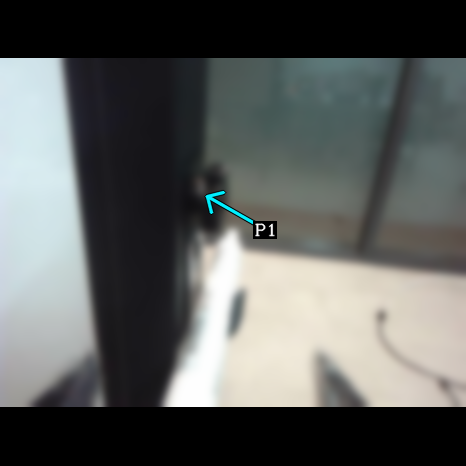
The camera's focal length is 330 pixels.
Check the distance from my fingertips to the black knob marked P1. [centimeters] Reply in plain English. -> 4.7 cm, roughly.
